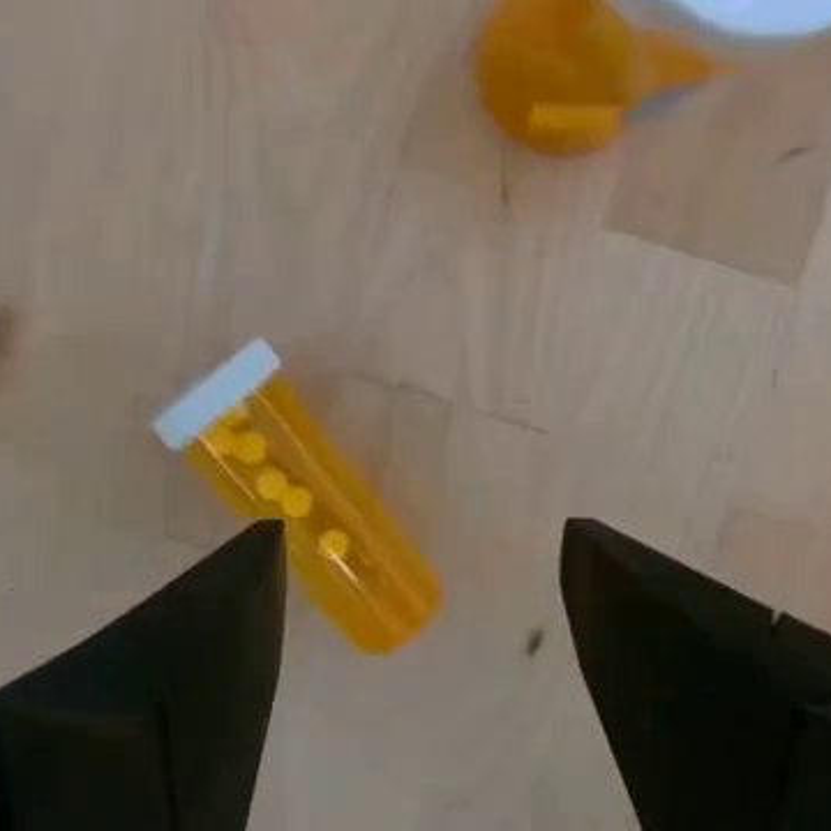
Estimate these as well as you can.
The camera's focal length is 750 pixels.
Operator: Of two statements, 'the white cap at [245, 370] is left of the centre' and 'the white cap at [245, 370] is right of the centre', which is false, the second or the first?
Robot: the second
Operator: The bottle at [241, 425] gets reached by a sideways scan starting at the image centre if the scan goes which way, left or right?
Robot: left
